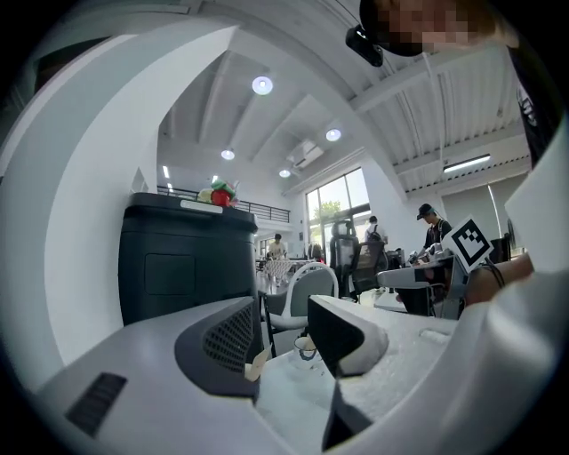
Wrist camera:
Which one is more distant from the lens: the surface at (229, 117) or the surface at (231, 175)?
The surface at (231, 175) is farther.
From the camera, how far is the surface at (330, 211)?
It's about 5.96 m away.
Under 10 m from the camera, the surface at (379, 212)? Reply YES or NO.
YES
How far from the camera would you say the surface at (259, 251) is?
It's roughly 6.95 m from the lens.
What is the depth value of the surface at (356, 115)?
It's roughly 1.21 m from the lens.
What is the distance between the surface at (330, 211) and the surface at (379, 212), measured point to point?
Approximately 2.21 m.
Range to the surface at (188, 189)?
It's about 4.99 m away.
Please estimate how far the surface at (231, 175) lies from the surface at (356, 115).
~5.75 m
